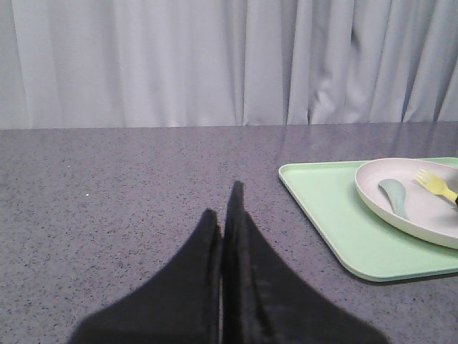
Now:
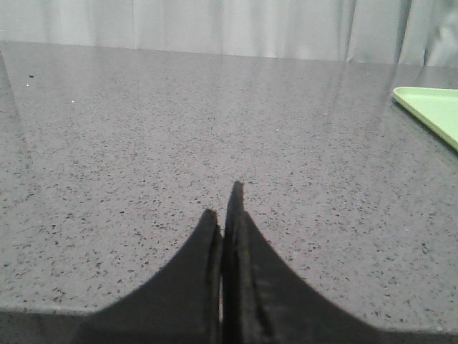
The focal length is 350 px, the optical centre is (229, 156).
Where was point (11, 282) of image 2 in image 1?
out of view
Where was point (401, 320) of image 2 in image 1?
out of view
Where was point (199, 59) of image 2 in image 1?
[100, 137]
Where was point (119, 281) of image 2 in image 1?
out of view
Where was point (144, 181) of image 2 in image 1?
[37, 341]
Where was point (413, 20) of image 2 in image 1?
[295, 87]
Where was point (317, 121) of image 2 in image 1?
hidden
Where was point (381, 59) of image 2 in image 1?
[273, 120]
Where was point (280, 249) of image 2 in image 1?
out of view
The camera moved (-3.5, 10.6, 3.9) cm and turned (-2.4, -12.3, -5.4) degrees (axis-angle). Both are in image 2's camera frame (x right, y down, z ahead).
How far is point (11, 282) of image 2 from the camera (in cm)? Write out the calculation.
Match in image 1: out of view, so can't triangulate
Depth by eye ≈ 18.8 cm
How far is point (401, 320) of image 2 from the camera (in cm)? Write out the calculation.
Match in image 1: out of view, so can't triangulate
Depth by eye ≈ 17.9 cm
